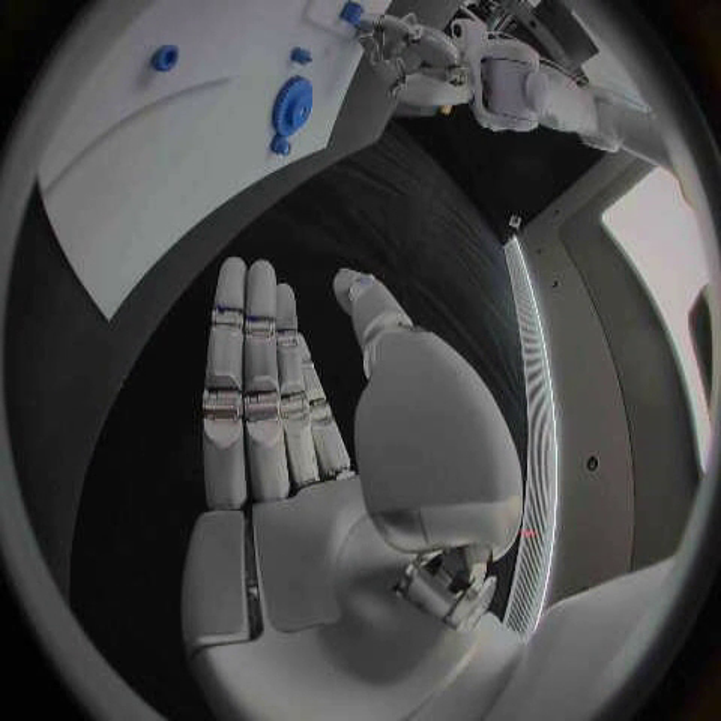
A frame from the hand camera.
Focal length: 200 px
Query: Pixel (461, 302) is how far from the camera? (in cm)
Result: 110.4
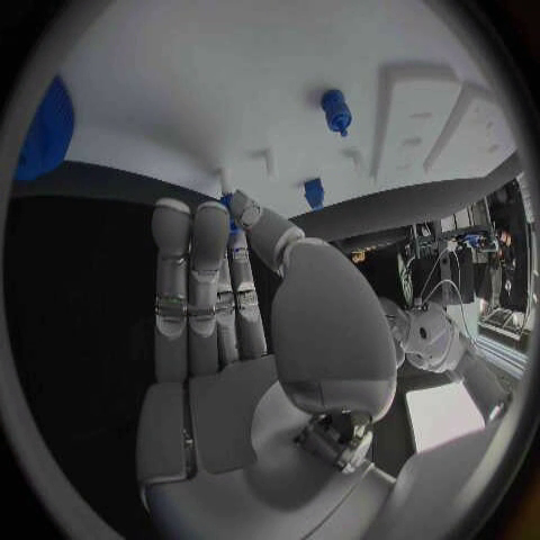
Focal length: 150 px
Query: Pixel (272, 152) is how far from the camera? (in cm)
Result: 10.1
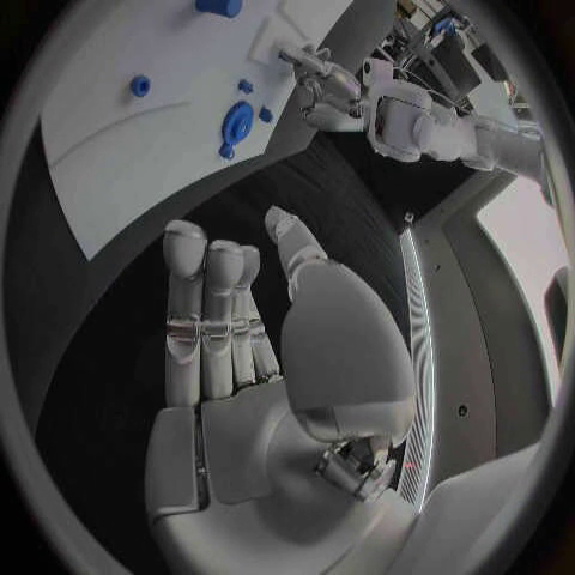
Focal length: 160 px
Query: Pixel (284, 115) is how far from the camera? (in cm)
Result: 29.8
